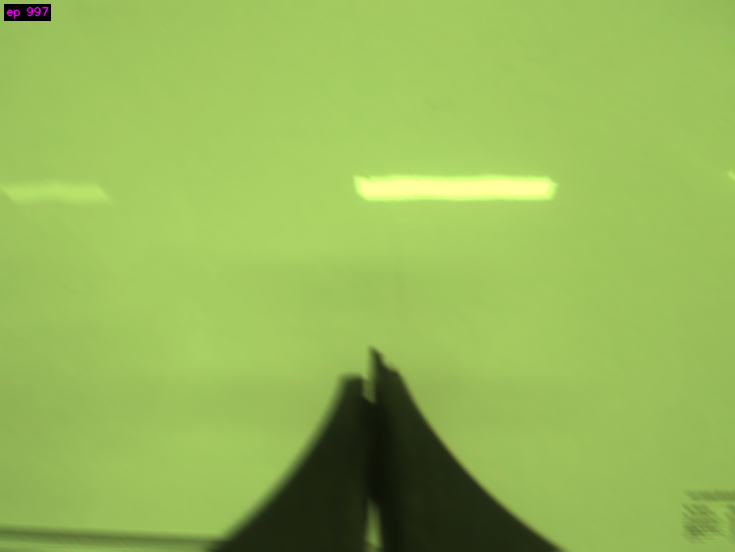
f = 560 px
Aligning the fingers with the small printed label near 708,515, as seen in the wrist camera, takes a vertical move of 16.6 cm down.
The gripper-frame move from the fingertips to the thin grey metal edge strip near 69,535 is 18.0 cm left, 20.1 cm down and 16.3 cm forward.
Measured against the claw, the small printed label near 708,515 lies right.
